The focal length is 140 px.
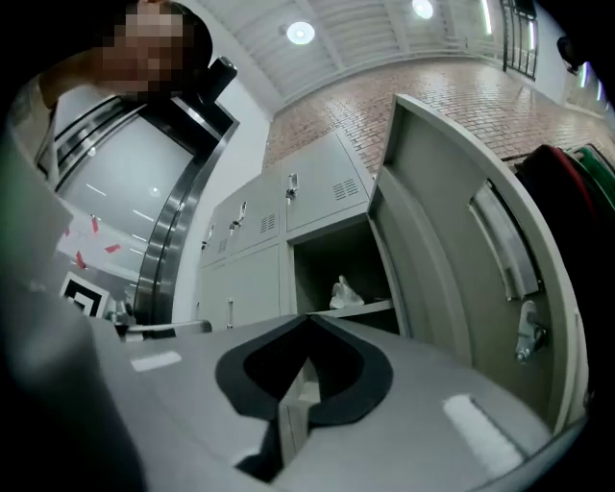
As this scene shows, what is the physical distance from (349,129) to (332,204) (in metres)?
1.278

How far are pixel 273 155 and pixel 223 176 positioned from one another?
2.959ft

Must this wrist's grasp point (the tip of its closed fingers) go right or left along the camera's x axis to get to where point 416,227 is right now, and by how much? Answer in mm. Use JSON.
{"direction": "right", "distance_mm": 144}

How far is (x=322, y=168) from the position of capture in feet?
1.572

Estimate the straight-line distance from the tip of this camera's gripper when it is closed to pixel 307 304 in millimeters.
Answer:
336

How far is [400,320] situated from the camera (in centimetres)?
22.4

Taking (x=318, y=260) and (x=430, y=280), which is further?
(x=318, y=260)

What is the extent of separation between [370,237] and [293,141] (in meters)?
1.757

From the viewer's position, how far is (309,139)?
1404 millimetres

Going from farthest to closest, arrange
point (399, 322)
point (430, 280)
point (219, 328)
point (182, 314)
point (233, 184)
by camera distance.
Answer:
point (233, 184), point (182, 314), point (219, 328), point (399, 322), point (430, 280)

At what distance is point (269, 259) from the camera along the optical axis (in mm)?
436

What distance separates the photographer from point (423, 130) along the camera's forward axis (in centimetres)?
10.9

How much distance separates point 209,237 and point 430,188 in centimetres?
93.5

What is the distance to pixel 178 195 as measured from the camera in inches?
33.25

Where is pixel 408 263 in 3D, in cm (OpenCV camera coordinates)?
(16.2, 3.2, 20.6)

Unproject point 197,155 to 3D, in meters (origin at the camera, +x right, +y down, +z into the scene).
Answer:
(-1.043, -0.834, 1.035)

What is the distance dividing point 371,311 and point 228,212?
0.789m

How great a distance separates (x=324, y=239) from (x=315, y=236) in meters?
0.030

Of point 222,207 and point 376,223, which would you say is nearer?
point 376,223

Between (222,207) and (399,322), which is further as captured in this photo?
(222,207)

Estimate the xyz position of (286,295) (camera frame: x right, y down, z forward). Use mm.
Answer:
(-56, 133, 359)

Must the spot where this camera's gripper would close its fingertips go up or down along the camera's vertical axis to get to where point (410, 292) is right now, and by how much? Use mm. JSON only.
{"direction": "down", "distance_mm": 29}

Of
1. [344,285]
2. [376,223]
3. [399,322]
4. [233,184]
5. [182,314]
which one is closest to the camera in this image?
[399,322]

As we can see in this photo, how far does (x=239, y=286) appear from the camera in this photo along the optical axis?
0.458 m

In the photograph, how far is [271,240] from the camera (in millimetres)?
464

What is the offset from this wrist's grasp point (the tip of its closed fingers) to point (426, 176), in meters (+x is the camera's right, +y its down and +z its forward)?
(0.147, -0.134, 0.029)

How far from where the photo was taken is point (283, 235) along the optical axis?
0.444 metres
